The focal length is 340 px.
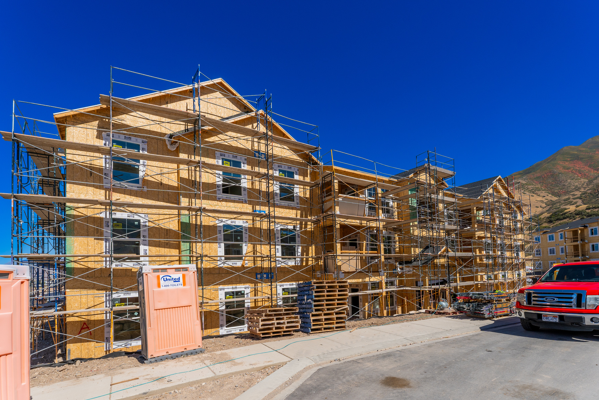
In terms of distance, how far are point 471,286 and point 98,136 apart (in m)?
26.8

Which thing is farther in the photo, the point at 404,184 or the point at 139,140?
the point at 404,184

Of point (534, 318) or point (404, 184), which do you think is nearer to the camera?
point (534, 318)

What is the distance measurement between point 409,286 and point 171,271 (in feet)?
57.1

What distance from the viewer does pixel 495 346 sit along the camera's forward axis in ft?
31.1

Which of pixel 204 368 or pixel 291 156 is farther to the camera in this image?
pixel 291 156

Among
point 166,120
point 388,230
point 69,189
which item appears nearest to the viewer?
point 69,189

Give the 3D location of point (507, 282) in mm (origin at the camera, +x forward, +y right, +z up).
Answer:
(29910, 18569, -7331)

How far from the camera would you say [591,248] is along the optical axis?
46164mm

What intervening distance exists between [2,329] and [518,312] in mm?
12951

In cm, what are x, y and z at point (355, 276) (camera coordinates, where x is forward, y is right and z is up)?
(1933, 321, -433)

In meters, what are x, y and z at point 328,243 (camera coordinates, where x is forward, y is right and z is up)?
(18.03, 1.56, -2.32)

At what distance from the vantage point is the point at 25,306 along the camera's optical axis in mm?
4662

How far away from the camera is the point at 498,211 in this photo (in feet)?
95.1

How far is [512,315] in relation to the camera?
15155 mm

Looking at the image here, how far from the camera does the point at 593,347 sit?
8.67 meters

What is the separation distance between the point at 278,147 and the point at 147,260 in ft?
27.5

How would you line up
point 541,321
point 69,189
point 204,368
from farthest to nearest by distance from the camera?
point 69,189, point 541,321, point 204,368

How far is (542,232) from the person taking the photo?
51.6m

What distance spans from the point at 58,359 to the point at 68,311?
2.57 metres

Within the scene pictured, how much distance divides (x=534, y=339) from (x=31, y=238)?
63.3 feet

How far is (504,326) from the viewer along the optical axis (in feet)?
41.8

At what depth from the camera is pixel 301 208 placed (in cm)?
1811
